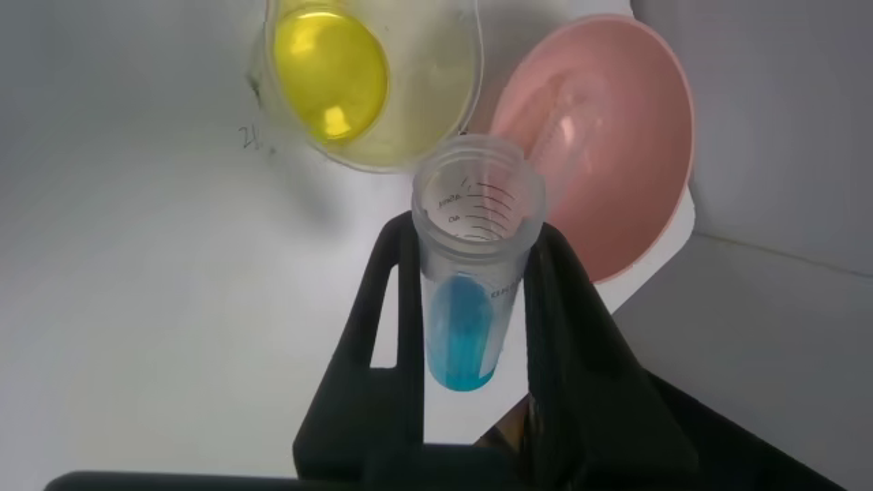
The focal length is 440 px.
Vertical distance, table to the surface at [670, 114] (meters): 0.061
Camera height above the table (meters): 0.263
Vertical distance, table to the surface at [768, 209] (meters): 0.062
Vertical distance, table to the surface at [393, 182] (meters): 0.000
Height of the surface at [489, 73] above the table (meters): 0.000
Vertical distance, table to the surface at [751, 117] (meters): 0.063
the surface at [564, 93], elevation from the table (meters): 0.022
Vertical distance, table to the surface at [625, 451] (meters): 0.225
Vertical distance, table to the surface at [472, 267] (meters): 0.173
